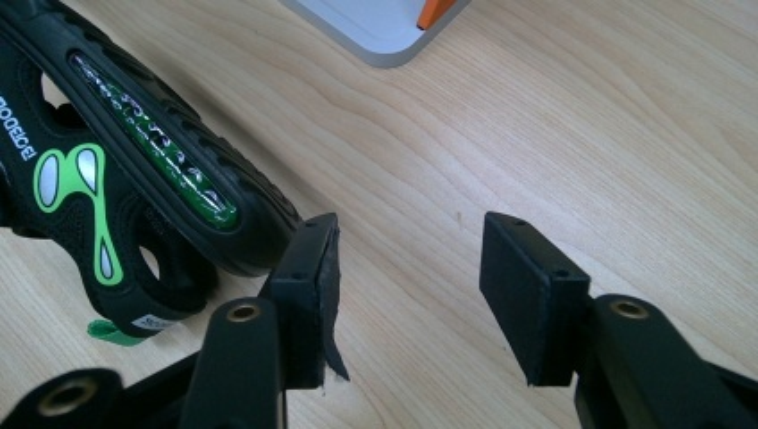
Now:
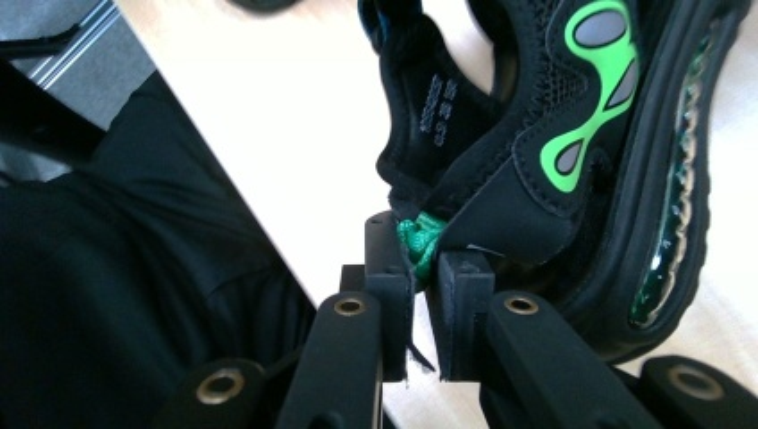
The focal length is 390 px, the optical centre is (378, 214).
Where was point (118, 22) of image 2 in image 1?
out of view
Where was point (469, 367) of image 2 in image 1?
on the gripper
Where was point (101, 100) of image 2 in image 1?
out of view
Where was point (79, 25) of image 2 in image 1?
out of view
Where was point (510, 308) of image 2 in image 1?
on the gripper
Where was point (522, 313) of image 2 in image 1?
on the gripper
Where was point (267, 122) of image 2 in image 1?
out of view
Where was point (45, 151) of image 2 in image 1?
out of view
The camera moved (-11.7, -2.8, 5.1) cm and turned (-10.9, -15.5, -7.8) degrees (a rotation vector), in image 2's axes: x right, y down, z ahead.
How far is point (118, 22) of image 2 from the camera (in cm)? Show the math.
Match in image 1: out of view, so can't triangulate
Estimated depth ~ 120.1 cm
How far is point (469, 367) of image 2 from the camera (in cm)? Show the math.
Match in image 1: it moves with the camera, so can't triangulate
Estimated depth ~ 7.7 cm
